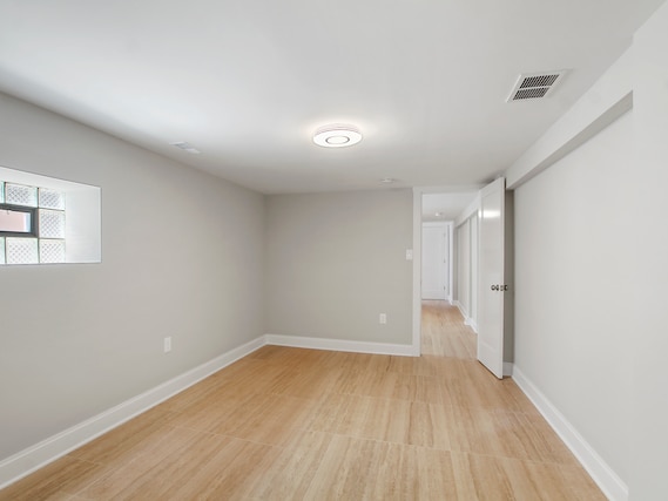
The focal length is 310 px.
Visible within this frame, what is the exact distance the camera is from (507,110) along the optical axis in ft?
6.51

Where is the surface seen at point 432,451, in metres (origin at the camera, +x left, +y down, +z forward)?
(-0.66, 1.35, 2.13)

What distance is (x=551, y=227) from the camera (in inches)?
101

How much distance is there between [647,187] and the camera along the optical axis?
51.5 inches

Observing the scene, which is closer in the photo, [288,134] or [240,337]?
[288,134]

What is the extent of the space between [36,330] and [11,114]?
128 centimetres

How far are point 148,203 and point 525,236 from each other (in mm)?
3507

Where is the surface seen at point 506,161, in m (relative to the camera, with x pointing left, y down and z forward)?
(-1.64, -0.85, 3.07)

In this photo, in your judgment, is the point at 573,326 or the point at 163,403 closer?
the point at 573,326

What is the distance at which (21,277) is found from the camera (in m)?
1.75

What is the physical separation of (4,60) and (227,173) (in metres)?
2.04

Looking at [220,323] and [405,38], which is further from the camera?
[220,323]

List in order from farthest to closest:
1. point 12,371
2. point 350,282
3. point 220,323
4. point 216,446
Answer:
1. point 350,282
2. point 220,323
3. point 216,446
4. point 12,371

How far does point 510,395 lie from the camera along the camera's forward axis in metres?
2.99

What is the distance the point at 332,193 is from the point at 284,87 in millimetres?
2807

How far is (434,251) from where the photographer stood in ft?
30.1

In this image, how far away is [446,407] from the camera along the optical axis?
2737 millimetres

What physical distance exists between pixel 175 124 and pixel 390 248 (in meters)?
2.97

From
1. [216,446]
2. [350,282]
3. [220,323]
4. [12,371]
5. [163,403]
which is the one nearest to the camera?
[12,371]

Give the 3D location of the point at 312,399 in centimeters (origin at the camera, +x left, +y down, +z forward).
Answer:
(20, 136, 284)

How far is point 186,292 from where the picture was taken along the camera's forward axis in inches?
120

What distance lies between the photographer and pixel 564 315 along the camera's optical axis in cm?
236

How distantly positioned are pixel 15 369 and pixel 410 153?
313 cm
